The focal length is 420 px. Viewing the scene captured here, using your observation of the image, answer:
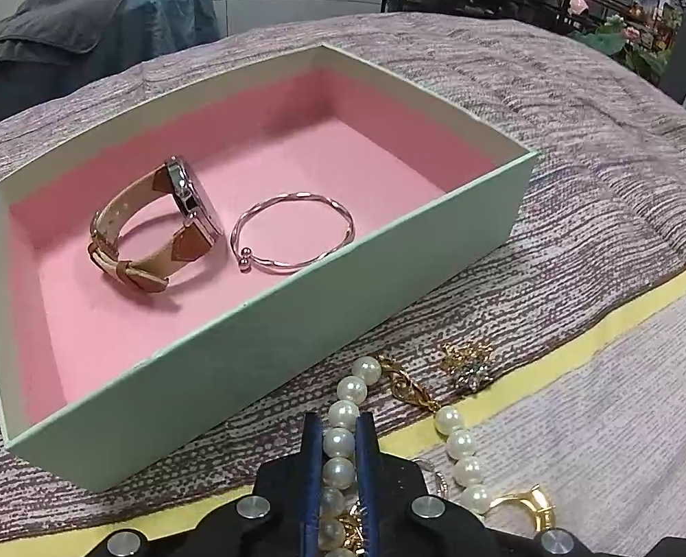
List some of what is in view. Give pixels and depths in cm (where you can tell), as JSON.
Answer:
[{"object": "thin silver bangle", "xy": [294, 234]}, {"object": "yellow band", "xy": [577, 354]}, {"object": "pale green box", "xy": [269, 354], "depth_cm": 12.0}, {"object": "watch", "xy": [162, 230]}, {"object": "bed", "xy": [646, 162], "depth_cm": 24.2}]

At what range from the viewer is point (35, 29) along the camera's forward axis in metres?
0.505

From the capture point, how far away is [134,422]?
10.0 cm

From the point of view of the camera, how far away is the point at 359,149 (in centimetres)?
22.8

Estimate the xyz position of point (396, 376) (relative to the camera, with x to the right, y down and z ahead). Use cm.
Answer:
(1.9, 3.3, 14.1)

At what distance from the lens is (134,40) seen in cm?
64.4

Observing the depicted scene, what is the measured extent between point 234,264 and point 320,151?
0.089 metres

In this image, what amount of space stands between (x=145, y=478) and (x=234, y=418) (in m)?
0.037

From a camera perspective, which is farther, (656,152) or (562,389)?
(656,152)

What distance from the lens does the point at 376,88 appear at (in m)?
0.205

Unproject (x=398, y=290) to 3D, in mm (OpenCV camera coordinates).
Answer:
(19, 4, 144)

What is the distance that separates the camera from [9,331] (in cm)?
11.0

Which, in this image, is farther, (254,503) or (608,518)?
(608,518)

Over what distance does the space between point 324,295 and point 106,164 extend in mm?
149

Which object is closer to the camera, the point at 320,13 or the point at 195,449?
the point at 195,449

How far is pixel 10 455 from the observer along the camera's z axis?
0.112m

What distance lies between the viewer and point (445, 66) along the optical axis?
305 millimetres

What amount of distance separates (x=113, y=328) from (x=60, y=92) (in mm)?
729
